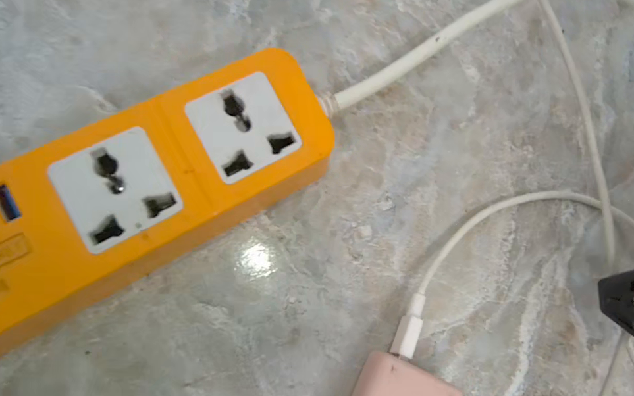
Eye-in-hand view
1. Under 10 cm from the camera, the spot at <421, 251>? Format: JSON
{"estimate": false}
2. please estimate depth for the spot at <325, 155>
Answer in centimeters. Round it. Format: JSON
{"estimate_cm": 18}
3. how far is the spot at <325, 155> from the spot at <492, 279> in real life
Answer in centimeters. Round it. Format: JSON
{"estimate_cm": 10}
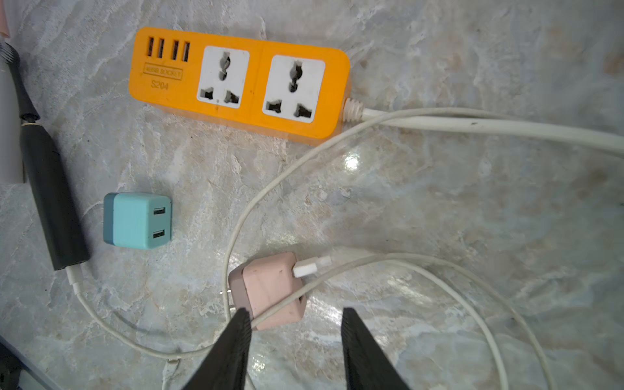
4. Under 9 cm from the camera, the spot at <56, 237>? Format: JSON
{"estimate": false}
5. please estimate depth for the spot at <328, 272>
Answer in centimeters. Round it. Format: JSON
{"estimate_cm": 16}
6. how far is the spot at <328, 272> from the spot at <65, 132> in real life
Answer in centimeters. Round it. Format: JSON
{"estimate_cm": 29}
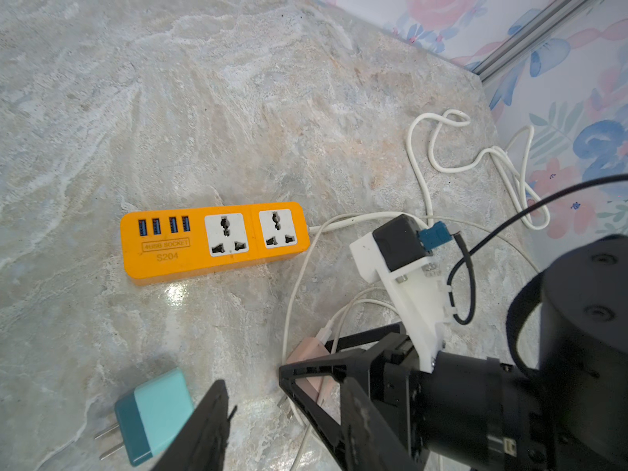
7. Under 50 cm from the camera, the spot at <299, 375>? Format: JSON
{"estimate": true}
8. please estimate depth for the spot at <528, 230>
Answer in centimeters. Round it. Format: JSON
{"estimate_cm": 55}
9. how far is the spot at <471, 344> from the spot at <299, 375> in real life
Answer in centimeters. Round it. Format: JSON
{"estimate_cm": 30}
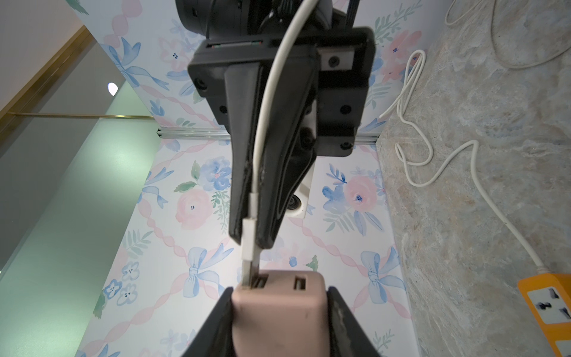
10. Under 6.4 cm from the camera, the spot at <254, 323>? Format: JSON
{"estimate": false}
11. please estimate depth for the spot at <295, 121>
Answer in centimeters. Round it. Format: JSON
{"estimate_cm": 8}
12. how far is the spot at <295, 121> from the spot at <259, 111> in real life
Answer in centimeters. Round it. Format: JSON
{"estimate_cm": 2}
